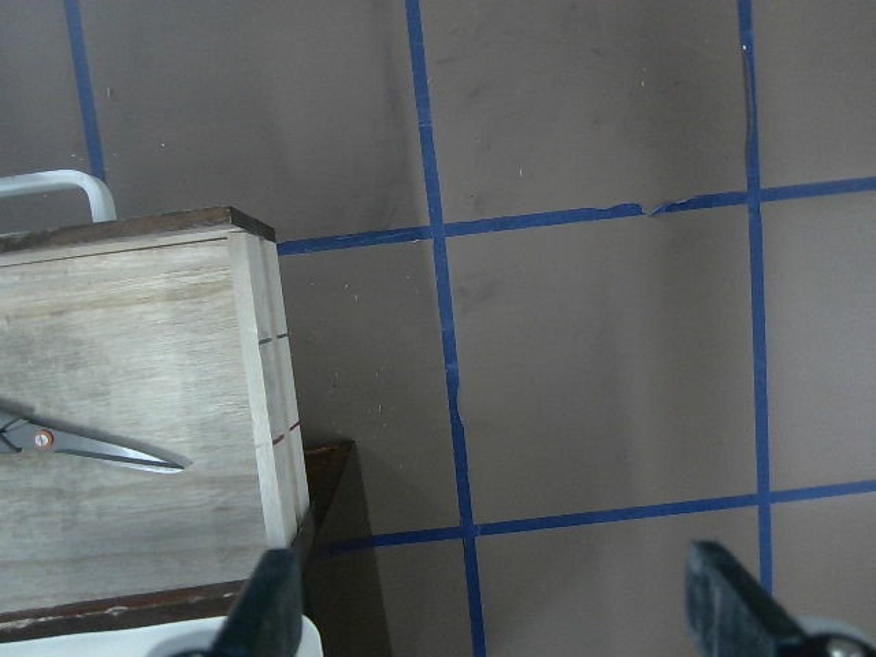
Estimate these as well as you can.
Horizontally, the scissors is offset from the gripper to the left.
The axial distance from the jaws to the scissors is 0.20 m.
